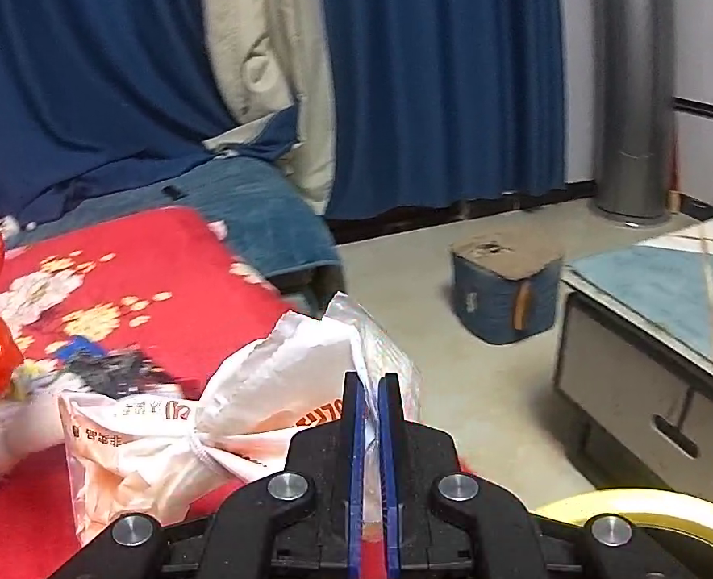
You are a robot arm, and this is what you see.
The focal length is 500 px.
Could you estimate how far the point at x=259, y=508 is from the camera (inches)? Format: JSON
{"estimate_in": 3}
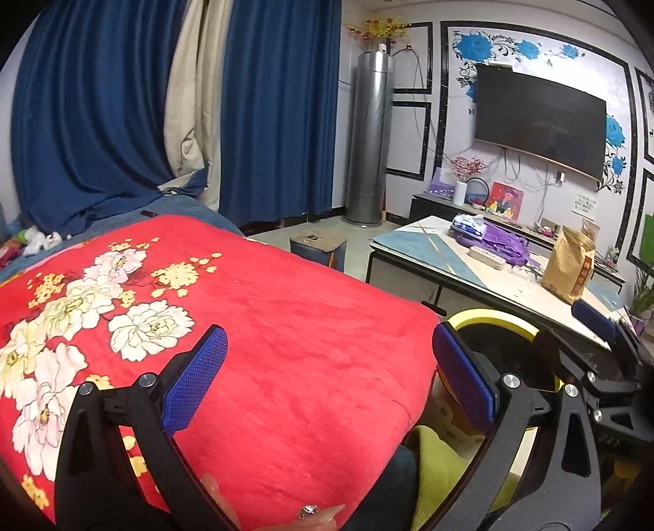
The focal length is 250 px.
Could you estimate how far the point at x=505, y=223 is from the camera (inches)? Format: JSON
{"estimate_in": 60}
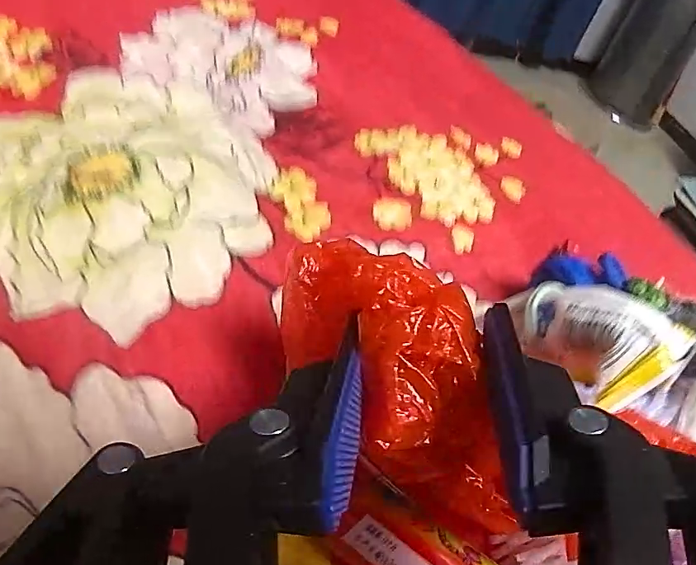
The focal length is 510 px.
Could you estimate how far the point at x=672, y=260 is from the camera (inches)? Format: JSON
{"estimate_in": 13}
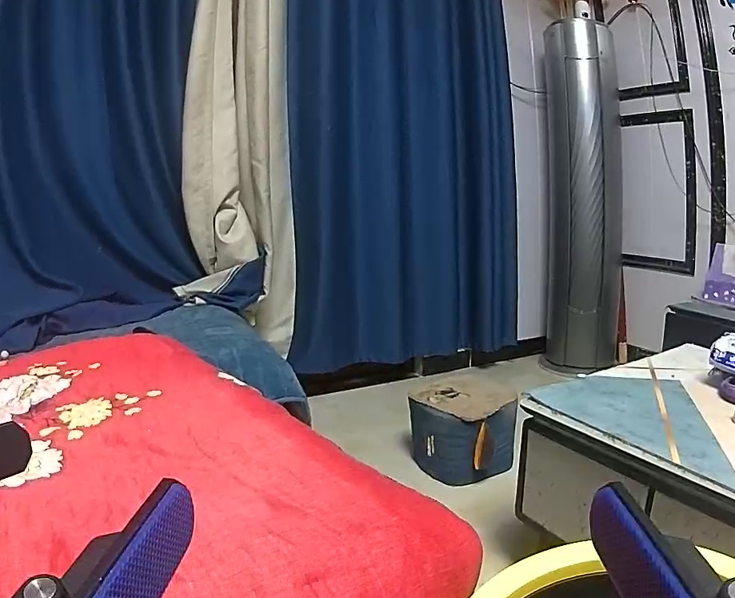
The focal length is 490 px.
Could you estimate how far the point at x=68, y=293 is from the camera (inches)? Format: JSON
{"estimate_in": 59}
